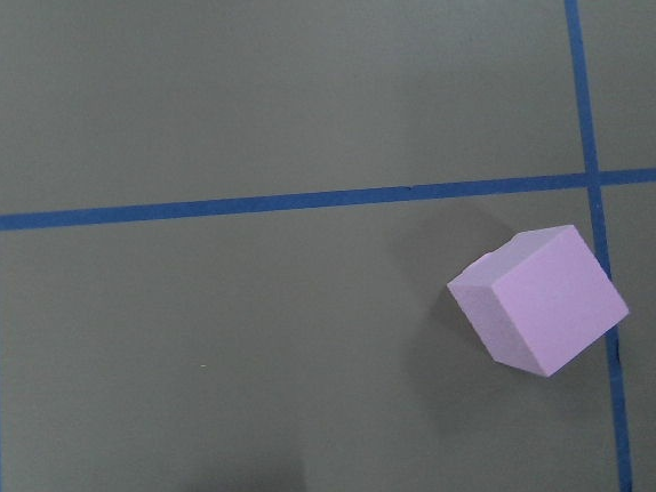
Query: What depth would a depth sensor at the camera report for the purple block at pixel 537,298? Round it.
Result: Approx. 30cm
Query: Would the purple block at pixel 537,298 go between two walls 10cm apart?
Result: Yes
